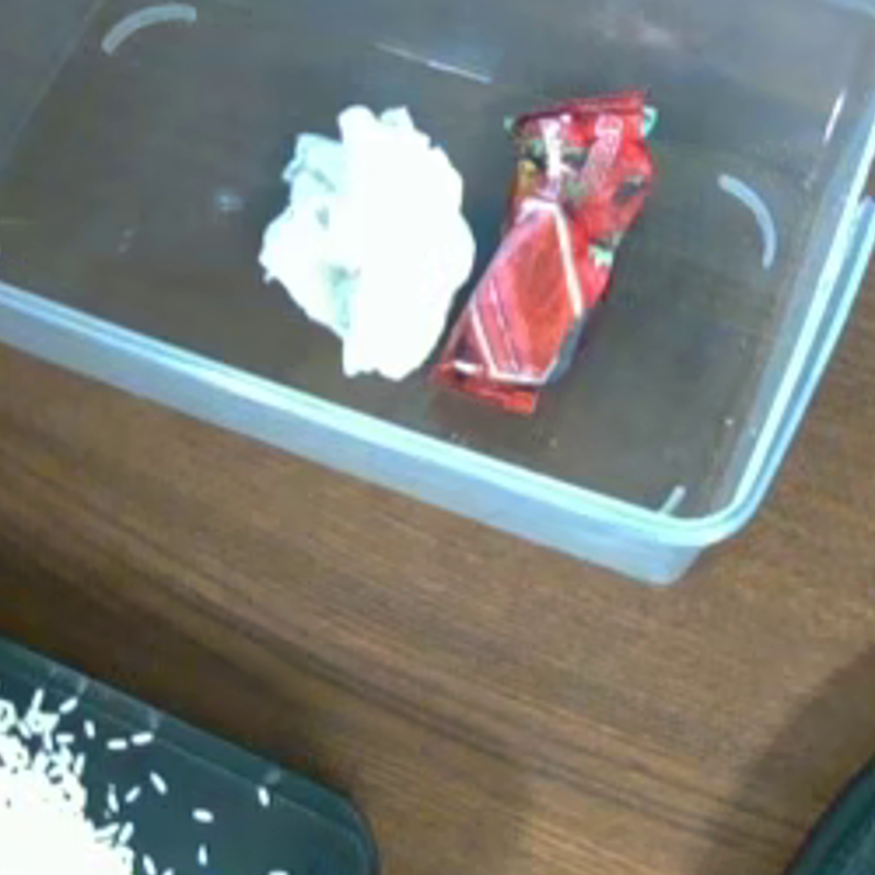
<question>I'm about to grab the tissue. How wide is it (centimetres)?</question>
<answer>6.9 cm</answer>
